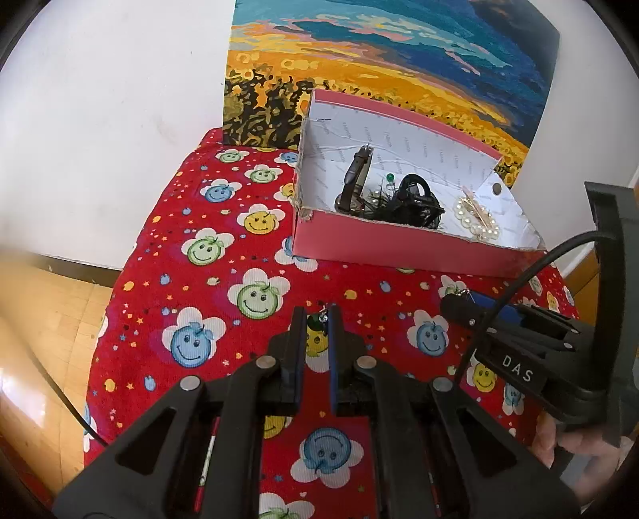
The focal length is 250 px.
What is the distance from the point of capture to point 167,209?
19.0cm

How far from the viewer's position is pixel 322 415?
0.378 feet

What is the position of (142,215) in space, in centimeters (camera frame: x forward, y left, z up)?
(42.3, 37.0, 8.3)

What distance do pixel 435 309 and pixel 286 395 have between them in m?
0.147

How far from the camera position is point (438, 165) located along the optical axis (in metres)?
0.287

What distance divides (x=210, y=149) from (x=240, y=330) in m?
0.240

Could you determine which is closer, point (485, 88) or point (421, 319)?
point (421, 319)

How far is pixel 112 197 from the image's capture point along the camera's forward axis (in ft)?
1.242

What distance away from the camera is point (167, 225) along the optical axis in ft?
0.585

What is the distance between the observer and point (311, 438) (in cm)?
10.5

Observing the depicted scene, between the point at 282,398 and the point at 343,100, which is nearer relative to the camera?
the point at 282,398

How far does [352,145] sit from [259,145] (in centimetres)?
11.8

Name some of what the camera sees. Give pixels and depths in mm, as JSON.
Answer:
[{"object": "dark strap watch", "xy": [356, 180], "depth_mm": 178}, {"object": "small green-bead earring", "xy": [320, 317], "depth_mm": 152}, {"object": "pink cardboard box", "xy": [399, 244], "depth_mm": 167}]

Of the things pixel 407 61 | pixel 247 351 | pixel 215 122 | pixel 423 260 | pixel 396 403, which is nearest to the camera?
pixel 396 403

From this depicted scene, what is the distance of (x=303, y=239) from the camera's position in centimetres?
16.7

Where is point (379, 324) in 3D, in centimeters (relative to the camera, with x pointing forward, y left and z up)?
(15.8, -4.3, -4.7)

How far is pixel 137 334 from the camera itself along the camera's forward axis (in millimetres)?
118

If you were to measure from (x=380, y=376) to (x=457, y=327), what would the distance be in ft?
0.438
